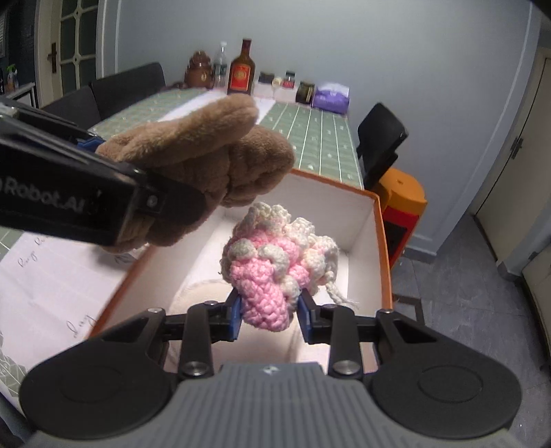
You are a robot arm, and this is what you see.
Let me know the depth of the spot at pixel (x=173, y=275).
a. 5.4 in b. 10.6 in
b
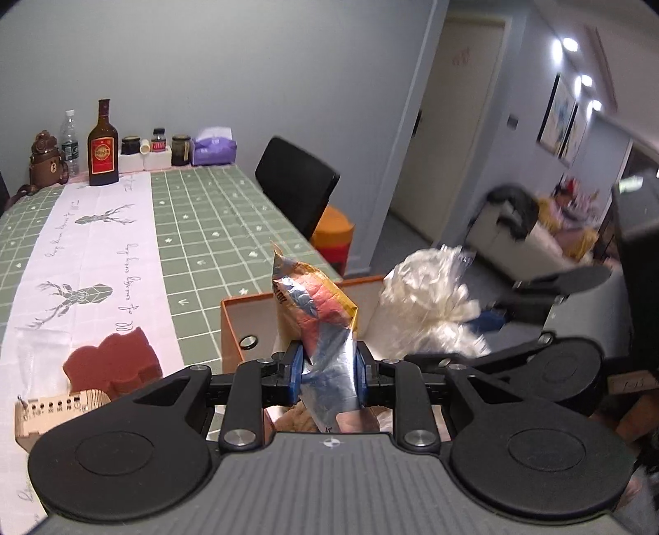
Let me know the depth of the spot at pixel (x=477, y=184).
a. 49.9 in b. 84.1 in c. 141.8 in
b
